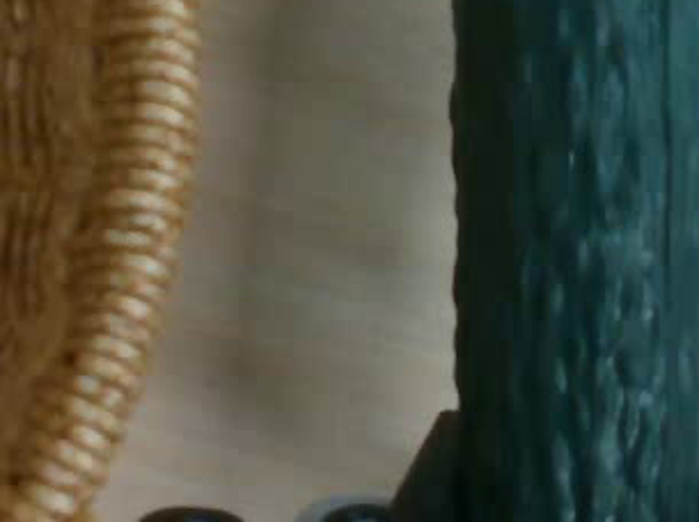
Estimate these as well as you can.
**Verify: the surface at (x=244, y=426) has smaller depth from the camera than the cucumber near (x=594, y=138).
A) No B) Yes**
A)

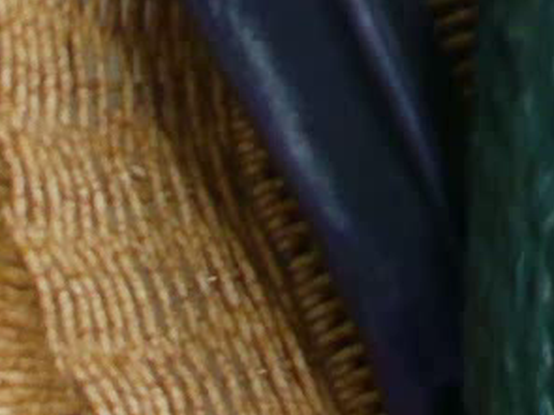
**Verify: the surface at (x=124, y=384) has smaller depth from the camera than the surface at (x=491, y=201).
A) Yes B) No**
B)

